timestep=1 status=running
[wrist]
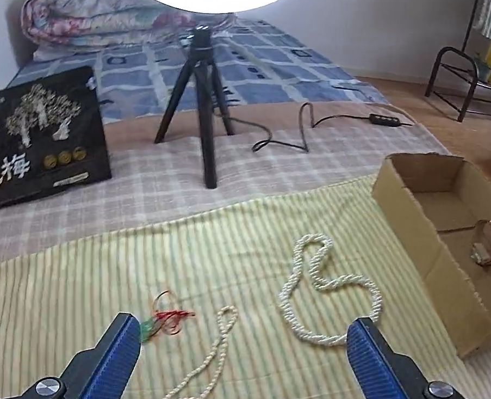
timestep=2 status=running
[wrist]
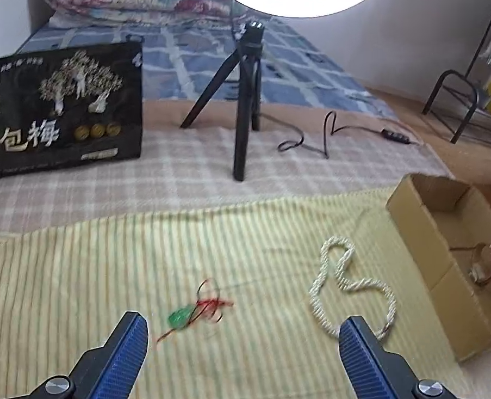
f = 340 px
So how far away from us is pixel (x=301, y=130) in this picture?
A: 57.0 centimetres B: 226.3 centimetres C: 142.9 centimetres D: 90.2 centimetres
A
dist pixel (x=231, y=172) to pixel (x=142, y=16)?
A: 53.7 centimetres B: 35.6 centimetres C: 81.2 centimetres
C
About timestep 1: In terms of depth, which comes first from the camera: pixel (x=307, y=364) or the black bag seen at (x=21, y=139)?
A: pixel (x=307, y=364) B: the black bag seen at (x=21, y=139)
A
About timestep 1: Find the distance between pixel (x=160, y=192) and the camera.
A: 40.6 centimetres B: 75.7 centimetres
A
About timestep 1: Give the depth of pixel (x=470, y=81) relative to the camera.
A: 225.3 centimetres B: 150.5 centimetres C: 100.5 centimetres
B
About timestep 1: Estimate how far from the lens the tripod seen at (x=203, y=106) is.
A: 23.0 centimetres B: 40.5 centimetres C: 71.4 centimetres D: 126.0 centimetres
B
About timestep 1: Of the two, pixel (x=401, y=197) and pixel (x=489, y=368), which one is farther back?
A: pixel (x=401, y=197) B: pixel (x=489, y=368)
A
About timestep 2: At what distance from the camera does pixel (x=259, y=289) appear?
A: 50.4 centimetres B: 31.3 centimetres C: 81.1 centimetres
B
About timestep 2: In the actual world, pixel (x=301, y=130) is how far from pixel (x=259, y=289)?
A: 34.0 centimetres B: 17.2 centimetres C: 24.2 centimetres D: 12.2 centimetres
A
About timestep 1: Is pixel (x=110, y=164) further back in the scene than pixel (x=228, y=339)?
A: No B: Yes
B
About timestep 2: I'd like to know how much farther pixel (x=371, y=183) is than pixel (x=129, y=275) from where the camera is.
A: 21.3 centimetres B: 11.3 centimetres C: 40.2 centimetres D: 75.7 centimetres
A
